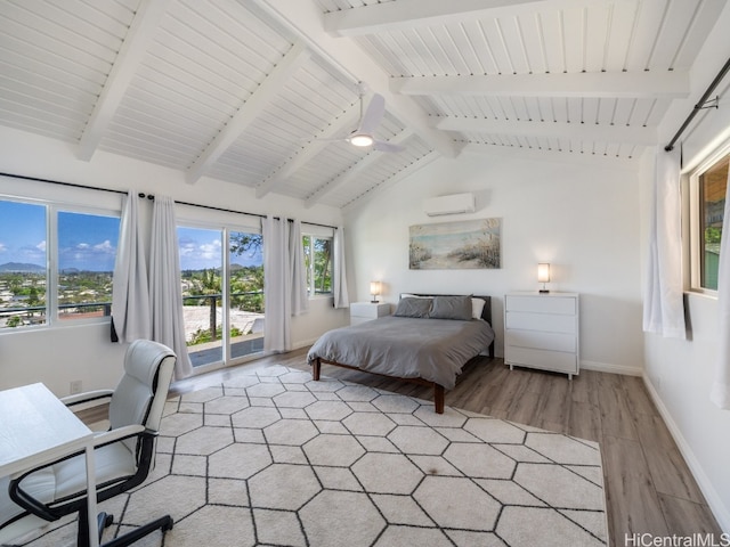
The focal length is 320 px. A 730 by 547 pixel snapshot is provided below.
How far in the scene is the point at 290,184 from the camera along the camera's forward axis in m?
5.11

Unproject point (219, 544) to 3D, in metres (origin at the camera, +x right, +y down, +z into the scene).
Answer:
(-0.71, 1.33, 1.59)

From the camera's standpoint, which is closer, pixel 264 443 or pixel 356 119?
pixel 264 443

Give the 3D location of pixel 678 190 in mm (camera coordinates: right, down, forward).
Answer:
(2327, -615, 2406)

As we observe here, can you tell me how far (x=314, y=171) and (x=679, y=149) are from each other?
4090 millimetres

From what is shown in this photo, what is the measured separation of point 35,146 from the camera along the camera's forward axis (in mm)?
2980

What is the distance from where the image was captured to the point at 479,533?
5.40 ft

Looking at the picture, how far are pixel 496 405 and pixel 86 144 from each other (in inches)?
185

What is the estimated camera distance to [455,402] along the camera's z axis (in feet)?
10.6

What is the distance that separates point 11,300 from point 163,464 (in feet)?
7.25

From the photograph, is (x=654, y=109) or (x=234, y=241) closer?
(x=654, y=109)

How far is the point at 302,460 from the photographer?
2.28m

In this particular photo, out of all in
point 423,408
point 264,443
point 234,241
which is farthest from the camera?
point 234,241

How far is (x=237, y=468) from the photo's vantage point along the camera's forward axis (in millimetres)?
2191

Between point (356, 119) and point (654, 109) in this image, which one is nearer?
point (654, 109)

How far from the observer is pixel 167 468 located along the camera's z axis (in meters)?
2.20

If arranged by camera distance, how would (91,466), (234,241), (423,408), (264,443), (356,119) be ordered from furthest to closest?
(234,241)
(356,119)
(423,408)
(264,443)
(91,466)

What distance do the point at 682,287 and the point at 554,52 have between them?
1.94 m

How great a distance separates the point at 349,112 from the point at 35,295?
3.69 metres

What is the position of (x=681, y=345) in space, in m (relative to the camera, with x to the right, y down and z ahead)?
(2.38, 0.54, 2.43)

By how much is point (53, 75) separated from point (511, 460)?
14.8 ft

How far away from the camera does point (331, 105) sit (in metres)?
3.70

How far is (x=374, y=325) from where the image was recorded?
13.8 ft
